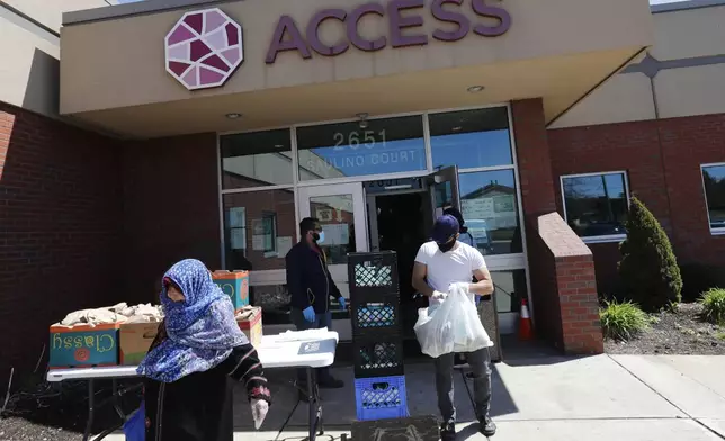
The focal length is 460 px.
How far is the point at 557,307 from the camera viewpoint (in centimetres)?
584

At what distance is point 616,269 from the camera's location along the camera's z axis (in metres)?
8.87

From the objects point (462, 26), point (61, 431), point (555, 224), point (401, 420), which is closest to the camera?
point (401, 420)

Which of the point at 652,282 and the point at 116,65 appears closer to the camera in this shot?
the point at 116,65

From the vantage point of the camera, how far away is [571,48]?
5.21 m

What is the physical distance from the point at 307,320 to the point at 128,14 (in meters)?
4.57

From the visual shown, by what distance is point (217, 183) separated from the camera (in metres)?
7.42

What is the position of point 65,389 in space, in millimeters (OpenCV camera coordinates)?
(-3434, 1961, 5312)

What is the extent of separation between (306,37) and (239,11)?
0.95 m

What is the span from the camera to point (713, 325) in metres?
6.52

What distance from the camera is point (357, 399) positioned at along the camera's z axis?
3.73m

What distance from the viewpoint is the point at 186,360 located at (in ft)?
7.80

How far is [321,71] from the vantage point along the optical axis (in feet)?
18.2

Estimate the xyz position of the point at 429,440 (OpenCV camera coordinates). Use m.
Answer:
(0.51, 1.68, 3.51)

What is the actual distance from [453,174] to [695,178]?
6.13 metres

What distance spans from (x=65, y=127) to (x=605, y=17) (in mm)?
7062

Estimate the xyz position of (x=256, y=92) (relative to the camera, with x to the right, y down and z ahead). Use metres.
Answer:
(-1.32, -1.59, 5.70)

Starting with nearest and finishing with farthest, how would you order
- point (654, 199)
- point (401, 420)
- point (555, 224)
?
point (401, 420) < point (555, 224) < point (654, 199)

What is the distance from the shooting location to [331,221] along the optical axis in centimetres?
720

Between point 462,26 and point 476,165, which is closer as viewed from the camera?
point 462,26

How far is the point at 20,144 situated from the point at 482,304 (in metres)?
5.92

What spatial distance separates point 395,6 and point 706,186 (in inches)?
301

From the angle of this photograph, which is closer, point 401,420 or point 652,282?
point 401,420
